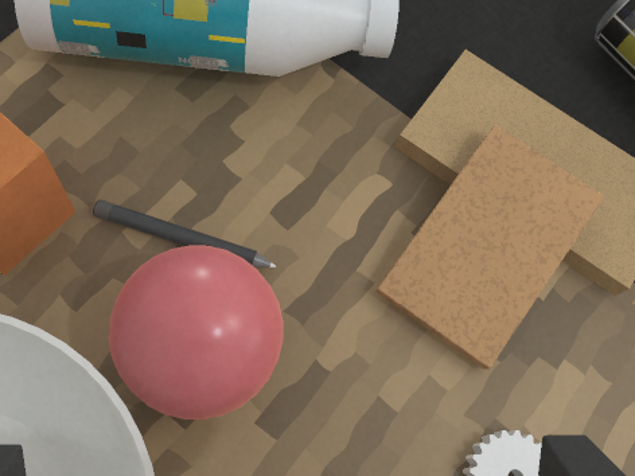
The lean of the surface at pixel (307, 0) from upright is 56°.
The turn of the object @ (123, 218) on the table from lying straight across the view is 17°.
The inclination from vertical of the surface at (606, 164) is 90°.
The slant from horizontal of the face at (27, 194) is 90°.
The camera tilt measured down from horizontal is 68°.
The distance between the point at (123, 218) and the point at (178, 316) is 0.09 meters.
